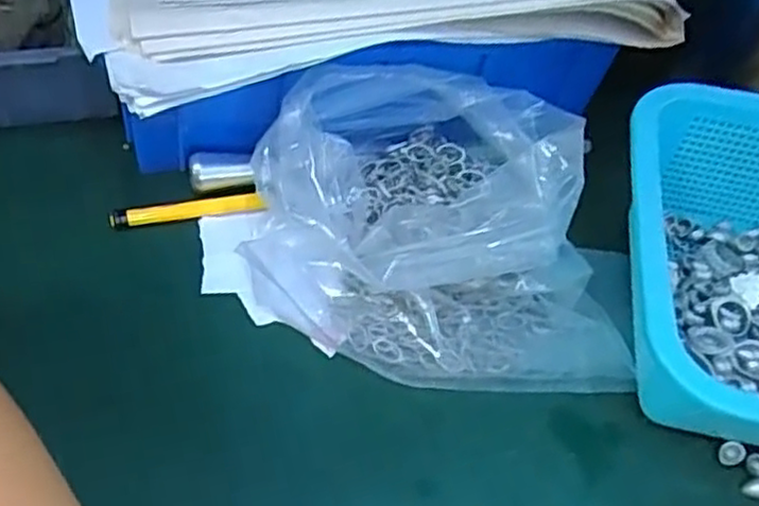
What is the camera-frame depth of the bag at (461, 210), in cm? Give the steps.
Edges: (243, 262), (585, 262)
Actual size parallel to the image plane: about 16.8 cm
Size in pixels = 585 - 243 = 342 px
Focal length: about 730 px
Depth = focal length * actual size / size in pixels = 730 * 16.8 / 342 = 35.9 cm
